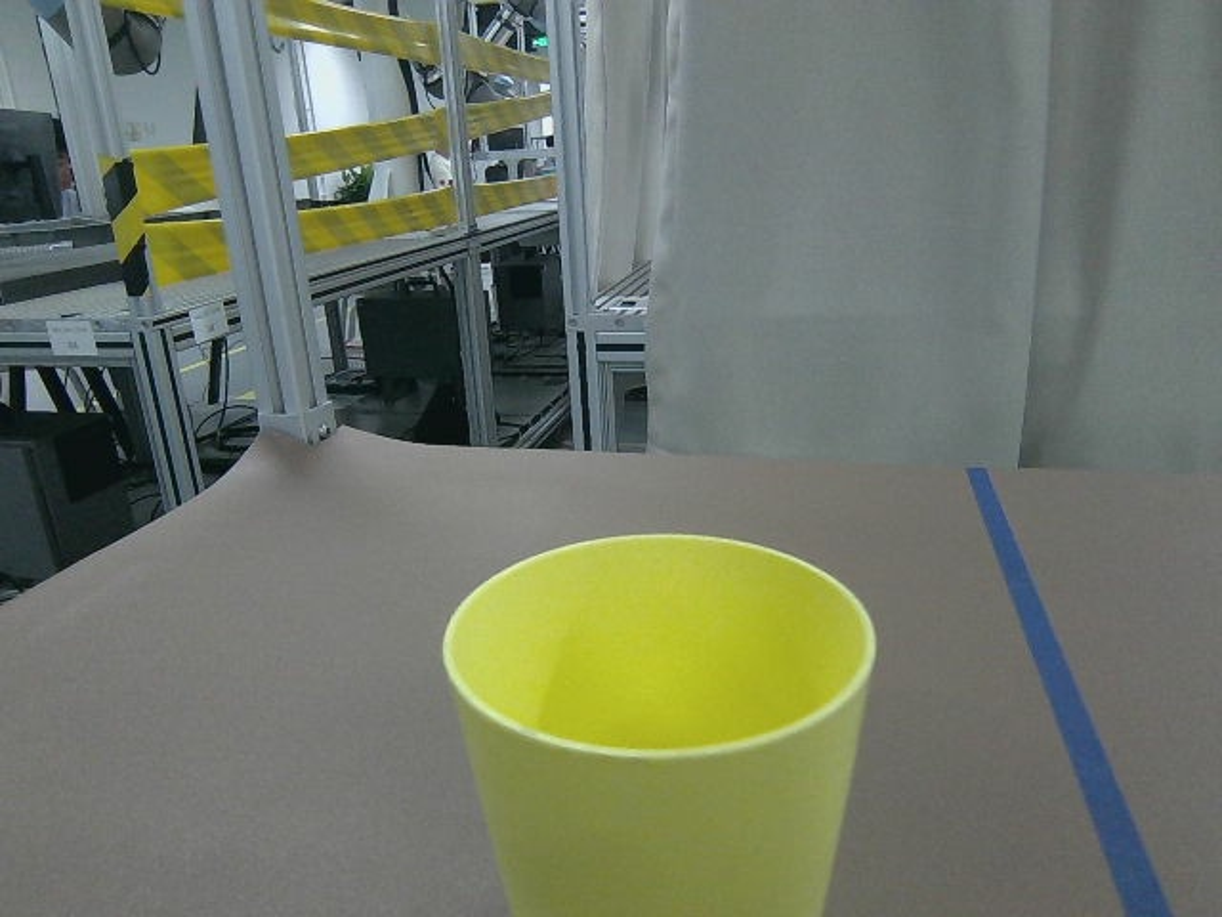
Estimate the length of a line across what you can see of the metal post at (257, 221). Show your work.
Actual size ~ 4.0 cm
Opposite edges: (227, 227), (296, 215)
Size in the image = sqrt((296 - 227)**2 + (227 - 215)**2) = 70 px
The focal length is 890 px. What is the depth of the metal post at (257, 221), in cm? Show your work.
Distance from the camera = focal length * actual size / size in the image = 890 * 4.0 / 70 = 50.9 cm
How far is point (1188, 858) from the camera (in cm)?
23.1
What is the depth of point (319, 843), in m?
0.258
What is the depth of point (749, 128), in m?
0.788
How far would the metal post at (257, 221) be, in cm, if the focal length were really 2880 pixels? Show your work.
Distance from the camera = focal length * actual size / size in the image = 2880 * 4.0 / 70 = 164.6 cm
